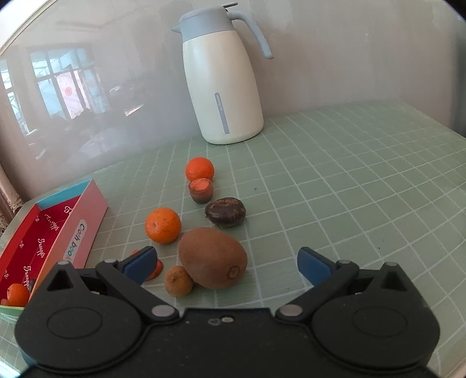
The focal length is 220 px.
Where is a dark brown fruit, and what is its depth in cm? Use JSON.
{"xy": [226, 212], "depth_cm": 20.7}
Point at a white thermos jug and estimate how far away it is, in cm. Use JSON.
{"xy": [221, 78], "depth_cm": 32.3}
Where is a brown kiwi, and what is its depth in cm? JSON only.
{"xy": [213, 257], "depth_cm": 14.9}
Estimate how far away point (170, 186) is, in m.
0.33
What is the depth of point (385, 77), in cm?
41.5
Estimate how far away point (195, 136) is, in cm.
47.8
